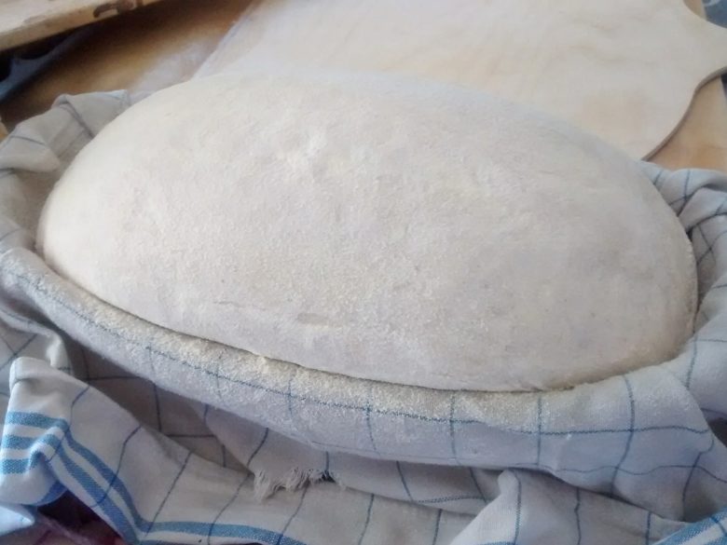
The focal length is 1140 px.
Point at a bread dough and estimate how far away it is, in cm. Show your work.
Position in the image: (378, 231)
Endpoints: (57, 184), (695, 282)
Span in the image = sqrt((695 - 57)**2 + (282 - 184)**2) = 645 px
Real span ~ 31.0 cm
Distance from the camera = focal length * real span / span in the image = 1140 * 31.0 / 645 = 54.8 cm
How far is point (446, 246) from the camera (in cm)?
52.7
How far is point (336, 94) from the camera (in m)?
0.597
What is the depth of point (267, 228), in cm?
54.6
